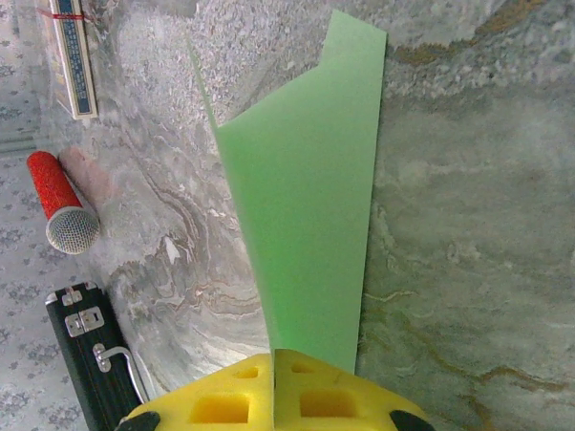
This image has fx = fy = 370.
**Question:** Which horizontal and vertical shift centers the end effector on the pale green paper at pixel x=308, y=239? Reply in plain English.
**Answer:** The horizontal and vertical correction to target the pale green paper at pixel x=308, y=239 is 1.2 centimetres right and 1.6 centimetres up.

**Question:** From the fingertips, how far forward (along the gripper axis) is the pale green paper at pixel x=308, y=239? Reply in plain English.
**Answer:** Depth-wise, along the approach, the pale green paper at pixel x=308, y=239 lies in front of the fingers by 4.2 centimetres.

